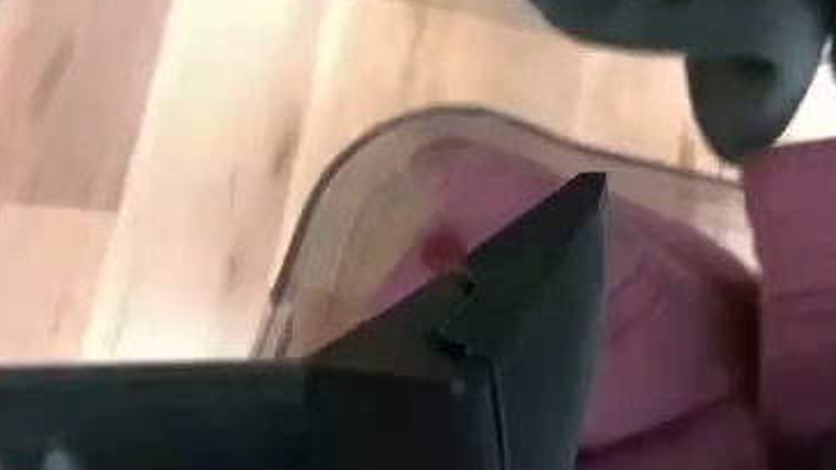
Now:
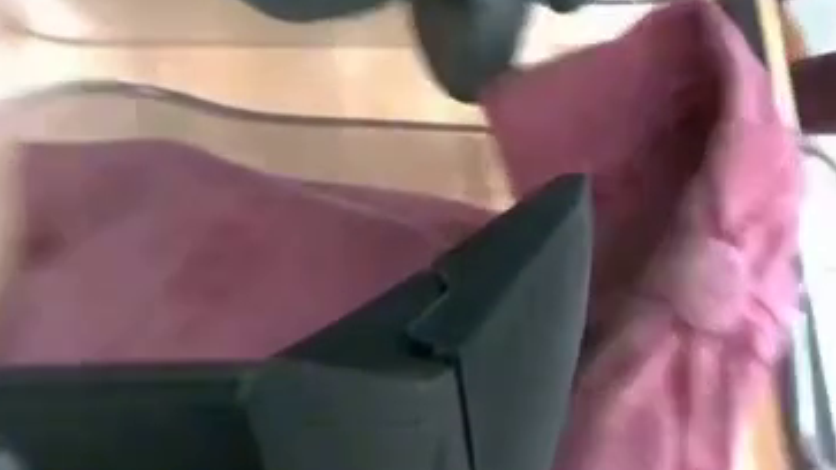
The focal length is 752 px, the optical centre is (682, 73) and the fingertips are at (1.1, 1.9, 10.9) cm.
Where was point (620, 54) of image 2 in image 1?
out of view
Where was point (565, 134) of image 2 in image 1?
[829, 233]
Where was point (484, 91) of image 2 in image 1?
[749, 165]
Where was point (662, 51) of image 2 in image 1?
out of view
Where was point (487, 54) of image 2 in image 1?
[763, 129]
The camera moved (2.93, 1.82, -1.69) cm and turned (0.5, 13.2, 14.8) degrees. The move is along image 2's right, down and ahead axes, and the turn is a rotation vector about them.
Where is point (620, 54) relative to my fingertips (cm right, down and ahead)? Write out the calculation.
Match in image 1: out of view, so can't triangulate
Depth ≈ 18.4 cm
Right of the camera = (x - centre x) × depth / focal length = (620 - 682) × 18.4 / 752 = -1.5 cm
Down from the camera = (y - centre y) × depth / focal length = (54 - 73) × 18.4 / 752 = -0.5 cm
Offset = (right, down, depth) - fingertips = (-1.5, -0.5, 18.4) - (1.1, 1.9, 10.9) = (-2.6, -2.4, 7.5) cm
Would the fingertips close on that exact spot? no
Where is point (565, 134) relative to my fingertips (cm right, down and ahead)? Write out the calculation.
Match in image 1: (829, 233)
Lens distortion: small
Corrected for the turn = (829, 233) rotated by (-0.5, -13.2, -14.8) degrees = (692, 216)
Disparity in x = 692 - 565 = 127 px
Pixels from centre = 692 - 682 = 10 px
Depth = (focal length × move right - pixels from centre × move ahead) / disparity = (752 × 2.93 - 10 × (-1.69)) / 127 = (2203.36 - (-16.9)) / 127 = 2220.26 / 127 = 17.5 cm
Right of the camera = (x - centre x) × depth / focal length = (565 - 682) × 17.5 / 752 = -2.7 cm
Down from the camera = (y - centre y) × depth / focal length = (134 - 73) × 17.5 / 752 = 1.4 cm
Offset = (right, down, depth) - fingertips = (-2.7, 1.4, 17.5) - (1.1, 1.9, 10.9) = (-3.8, -0.5, 6.6) cm
Would the fingertips close on that exact spot? no
